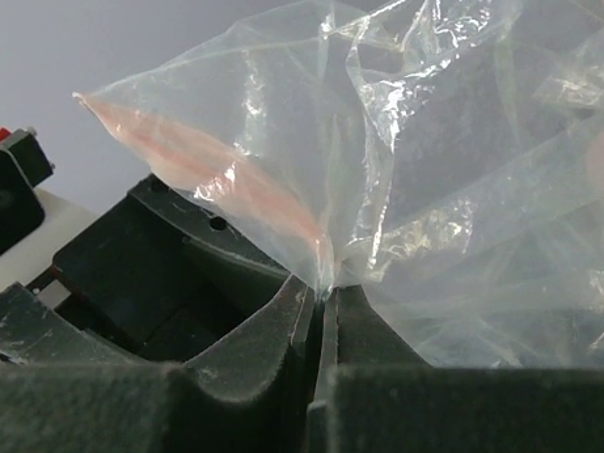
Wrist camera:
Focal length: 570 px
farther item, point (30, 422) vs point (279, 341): point (279, 341)
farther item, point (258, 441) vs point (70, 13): point (70, 13)
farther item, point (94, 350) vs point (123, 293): point (123, 293)
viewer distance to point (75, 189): 24.0 inches
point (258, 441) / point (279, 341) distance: 1.5 inches
